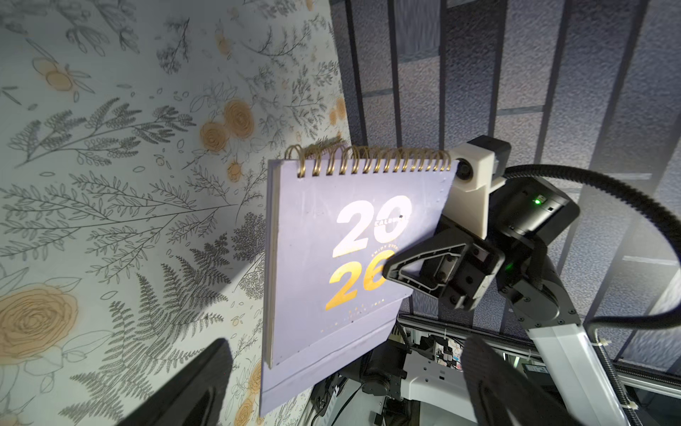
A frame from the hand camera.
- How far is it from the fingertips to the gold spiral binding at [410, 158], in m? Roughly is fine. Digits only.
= 0.12
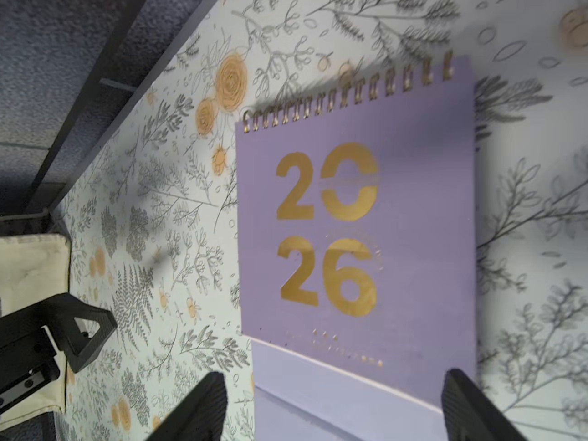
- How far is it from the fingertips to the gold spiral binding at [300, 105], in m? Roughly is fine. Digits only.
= 0.13
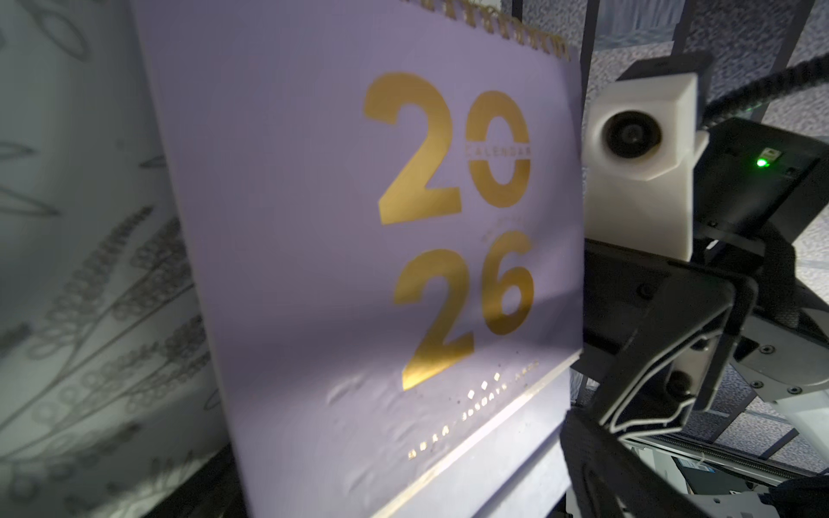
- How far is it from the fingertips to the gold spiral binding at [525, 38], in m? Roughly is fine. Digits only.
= 0.12
